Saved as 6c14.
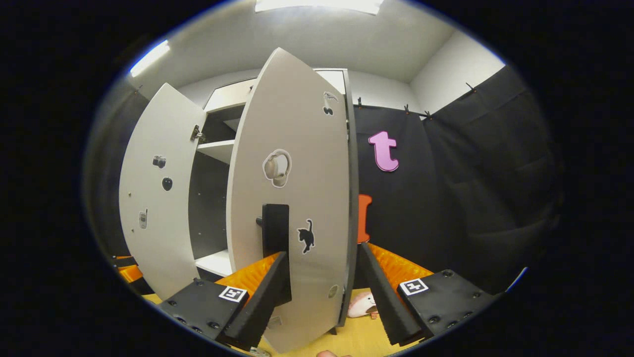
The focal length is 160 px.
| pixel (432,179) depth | 32.3 inches |
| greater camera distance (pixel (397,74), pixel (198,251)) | pixel (397,74) |
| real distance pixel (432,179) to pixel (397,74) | 71.1 inches |
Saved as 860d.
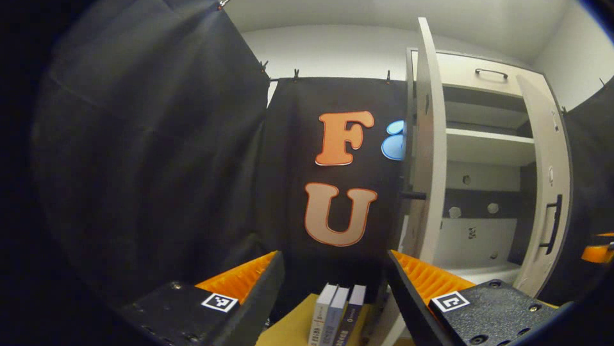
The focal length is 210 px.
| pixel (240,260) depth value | 31.6 inches |
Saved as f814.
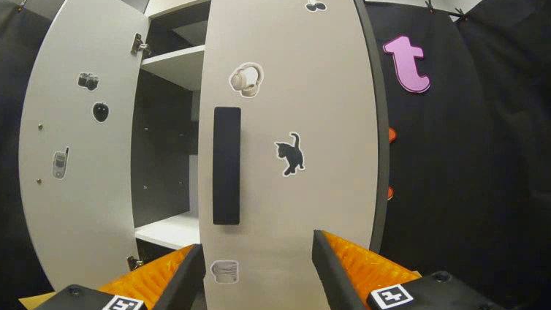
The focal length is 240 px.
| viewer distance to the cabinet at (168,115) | 24.8 inches |
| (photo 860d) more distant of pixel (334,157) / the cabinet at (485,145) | pixel (334,157) |
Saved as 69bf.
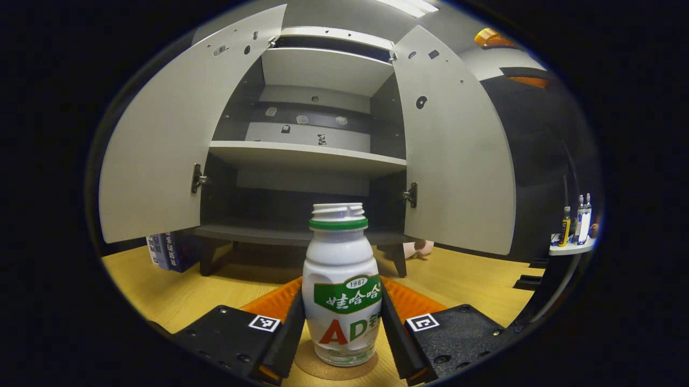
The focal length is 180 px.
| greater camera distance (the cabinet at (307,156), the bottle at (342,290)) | the cabinet |
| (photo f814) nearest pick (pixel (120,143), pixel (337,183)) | pixel (337,183) |
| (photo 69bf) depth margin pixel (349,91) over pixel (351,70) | 5.7 inches |
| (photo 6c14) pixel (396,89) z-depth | 59.4 inches |
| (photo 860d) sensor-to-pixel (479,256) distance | 19.3 inches |
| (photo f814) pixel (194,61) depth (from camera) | 18.9 inches |
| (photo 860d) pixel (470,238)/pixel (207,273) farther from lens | pixel (207,273) |
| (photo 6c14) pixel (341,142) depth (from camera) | 14.3 inches |
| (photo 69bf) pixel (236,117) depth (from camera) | 15.0 inches |
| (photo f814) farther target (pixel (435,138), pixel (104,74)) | pixel (435,138) |
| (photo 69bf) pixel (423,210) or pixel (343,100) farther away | pixel (343,100) |
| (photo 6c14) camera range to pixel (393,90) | 59.1 inches |
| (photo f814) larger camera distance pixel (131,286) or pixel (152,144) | pixel (152,144) |
